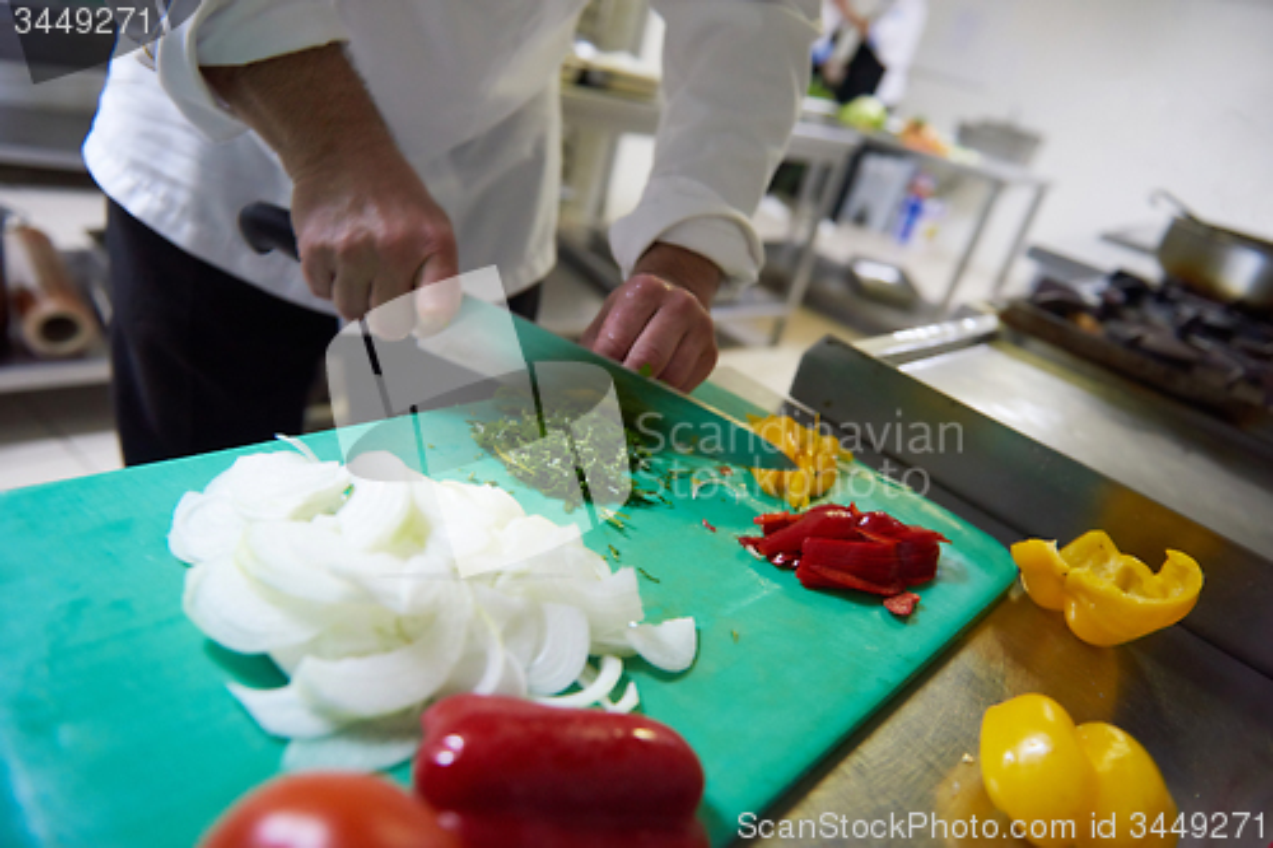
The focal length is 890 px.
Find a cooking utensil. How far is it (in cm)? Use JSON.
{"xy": [546, 352], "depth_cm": 46.4}
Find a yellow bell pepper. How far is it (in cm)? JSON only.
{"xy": [1108, 586], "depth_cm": 38.2}
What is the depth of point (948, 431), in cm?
48.0
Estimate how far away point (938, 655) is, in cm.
37.9
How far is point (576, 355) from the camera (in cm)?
46.5
